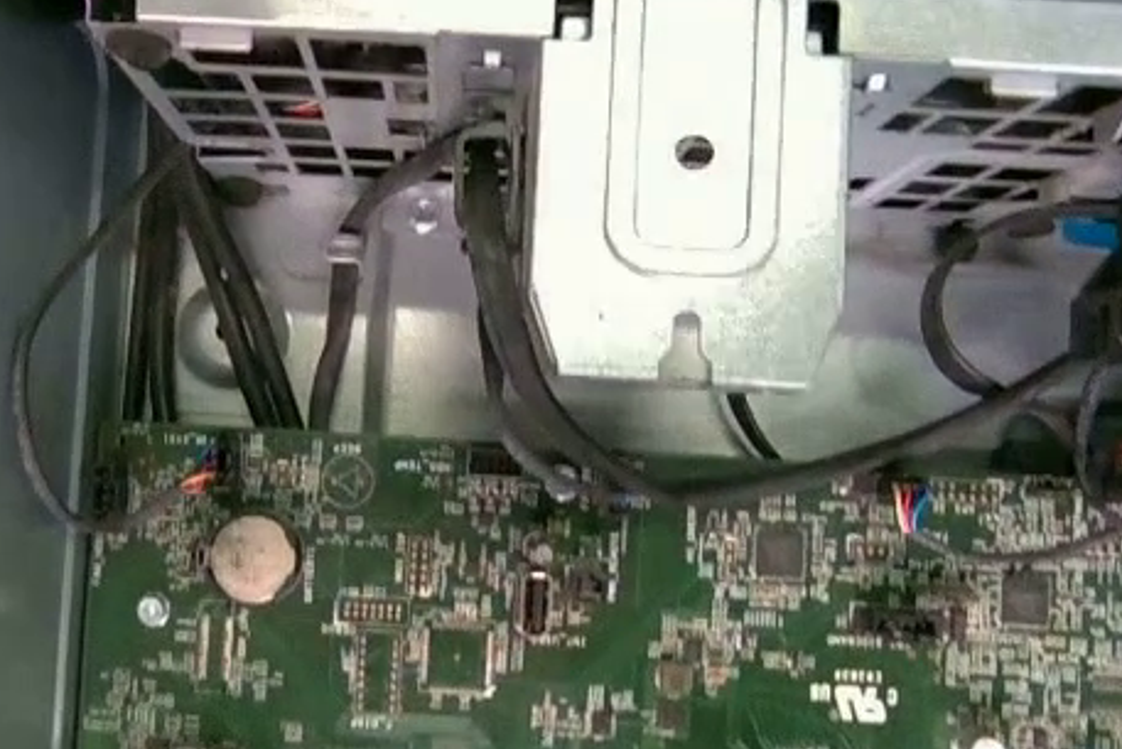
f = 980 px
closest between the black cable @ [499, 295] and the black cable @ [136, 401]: The black cable @ [499, 295]
